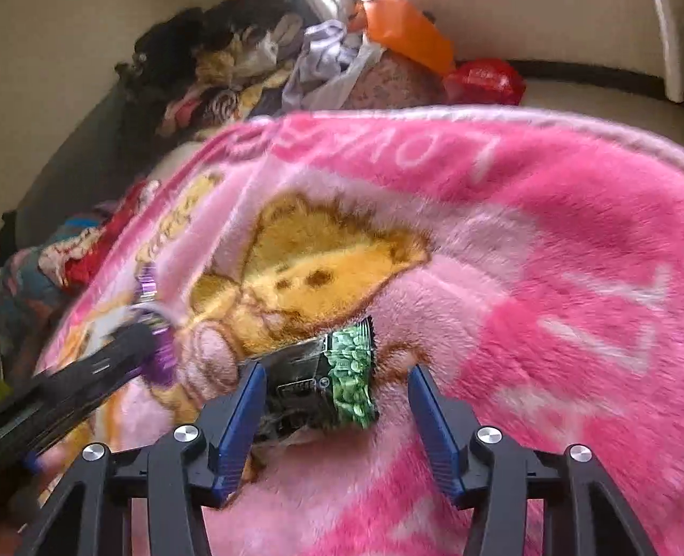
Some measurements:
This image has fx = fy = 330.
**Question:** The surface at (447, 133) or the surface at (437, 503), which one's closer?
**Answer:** The surface at (437, 503).

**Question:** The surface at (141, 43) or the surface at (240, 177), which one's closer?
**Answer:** The surface at (240, 177).

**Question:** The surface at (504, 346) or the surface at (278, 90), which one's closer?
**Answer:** The surface at (504, 346).

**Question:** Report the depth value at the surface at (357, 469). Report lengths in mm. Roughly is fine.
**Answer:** About 116mm.

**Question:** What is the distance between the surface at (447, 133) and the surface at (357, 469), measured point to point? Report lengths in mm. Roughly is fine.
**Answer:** About 214mm.

